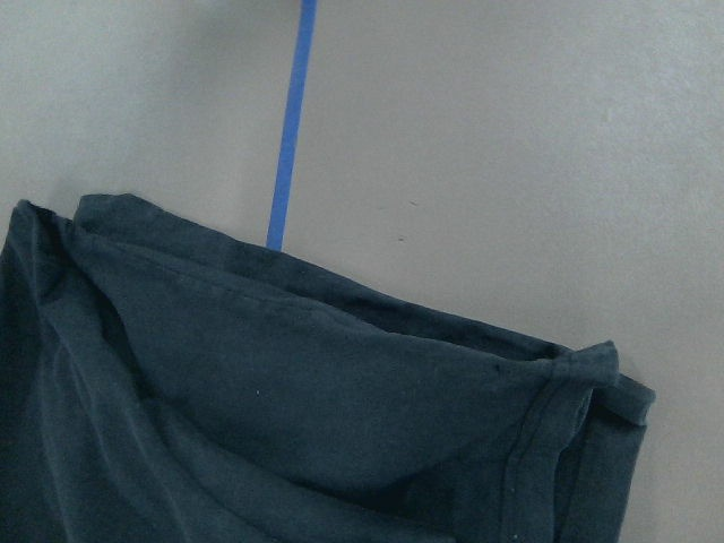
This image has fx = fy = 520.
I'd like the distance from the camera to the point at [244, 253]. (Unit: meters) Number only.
0.296
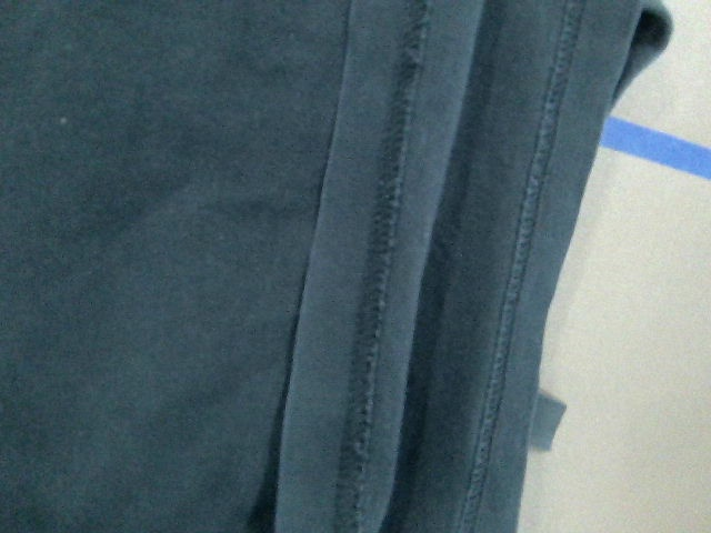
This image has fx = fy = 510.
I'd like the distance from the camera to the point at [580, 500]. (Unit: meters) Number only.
0.170
